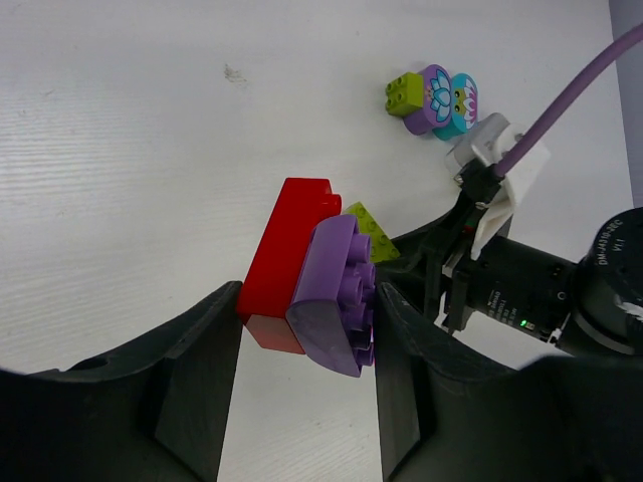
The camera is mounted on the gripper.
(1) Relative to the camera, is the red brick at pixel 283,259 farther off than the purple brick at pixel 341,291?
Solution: Yes.
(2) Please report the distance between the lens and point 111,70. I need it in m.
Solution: It's about 0.284 m away.
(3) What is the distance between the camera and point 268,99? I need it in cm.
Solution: Estimated at 34.0 cm.
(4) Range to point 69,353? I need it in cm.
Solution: 27.0 cm, roughly.
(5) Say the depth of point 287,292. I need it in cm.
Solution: Roughly 12.7 cm from the viewpoint.
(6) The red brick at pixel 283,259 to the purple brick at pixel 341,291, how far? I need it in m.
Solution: Just about 0.031 m.
